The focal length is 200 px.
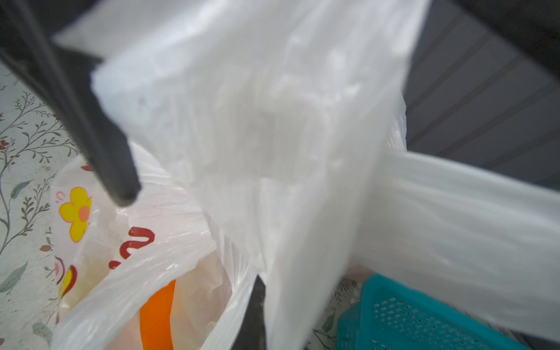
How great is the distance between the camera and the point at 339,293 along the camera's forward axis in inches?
12.11

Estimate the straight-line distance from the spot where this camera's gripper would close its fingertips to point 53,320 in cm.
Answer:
27.9

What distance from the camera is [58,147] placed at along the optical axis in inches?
11.76

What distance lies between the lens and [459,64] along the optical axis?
35.6 cm

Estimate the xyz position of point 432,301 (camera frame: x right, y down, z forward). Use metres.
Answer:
(0.184, 0.138, 0.224)

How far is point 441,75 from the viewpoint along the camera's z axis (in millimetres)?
379

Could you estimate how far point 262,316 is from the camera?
67mm

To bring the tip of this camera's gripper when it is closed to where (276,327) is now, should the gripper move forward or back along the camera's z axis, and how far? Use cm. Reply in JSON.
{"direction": "back", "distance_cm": 3.3}

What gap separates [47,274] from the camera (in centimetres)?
22.6

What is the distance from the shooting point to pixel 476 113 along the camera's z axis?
0.353 meters

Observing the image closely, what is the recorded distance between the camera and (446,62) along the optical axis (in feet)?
1.210

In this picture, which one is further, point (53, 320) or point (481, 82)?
point (481, 82)

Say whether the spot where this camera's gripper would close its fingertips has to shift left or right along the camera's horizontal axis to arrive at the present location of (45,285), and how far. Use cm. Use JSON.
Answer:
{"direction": "left", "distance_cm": 25.6}

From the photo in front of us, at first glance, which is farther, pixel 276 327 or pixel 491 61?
pixel 491 61

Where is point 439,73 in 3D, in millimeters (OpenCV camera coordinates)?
(328, -179, 381)

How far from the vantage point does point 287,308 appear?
74 mm

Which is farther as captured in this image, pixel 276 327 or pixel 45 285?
pixel 45 285

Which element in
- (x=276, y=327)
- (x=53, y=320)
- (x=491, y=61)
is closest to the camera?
(x=276, y=327)

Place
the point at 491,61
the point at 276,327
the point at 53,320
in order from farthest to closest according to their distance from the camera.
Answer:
1. the point at 491,61
2. the point at 53,320
3. the point at 276,327

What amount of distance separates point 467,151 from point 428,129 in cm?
7.8

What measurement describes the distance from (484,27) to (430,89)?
0.343ft

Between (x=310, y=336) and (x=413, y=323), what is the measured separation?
0.428 feet

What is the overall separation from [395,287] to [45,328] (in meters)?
0.378

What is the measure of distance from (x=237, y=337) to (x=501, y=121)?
1.641ft

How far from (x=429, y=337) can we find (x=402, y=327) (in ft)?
0.117

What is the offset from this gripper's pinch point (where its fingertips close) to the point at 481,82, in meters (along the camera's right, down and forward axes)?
(0.363, -0.194, 0.243)

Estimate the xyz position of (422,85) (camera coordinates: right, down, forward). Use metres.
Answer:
(0.316, -0.167, 0.408)
